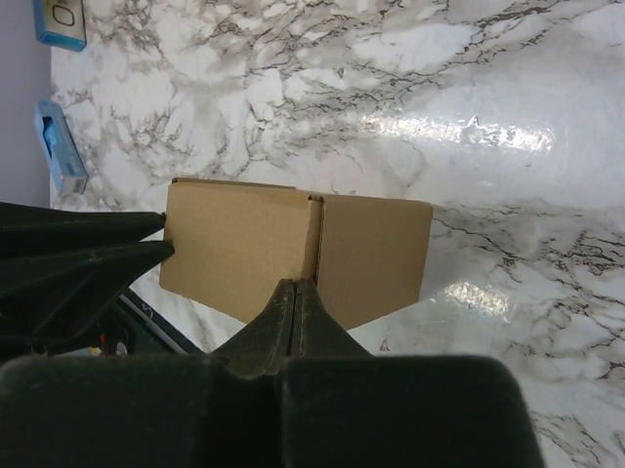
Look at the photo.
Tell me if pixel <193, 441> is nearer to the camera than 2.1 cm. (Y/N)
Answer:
N.
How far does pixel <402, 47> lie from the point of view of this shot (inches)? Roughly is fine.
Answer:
9
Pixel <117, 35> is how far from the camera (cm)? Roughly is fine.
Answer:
46
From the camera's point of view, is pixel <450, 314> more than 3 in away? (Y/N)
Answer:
Y.
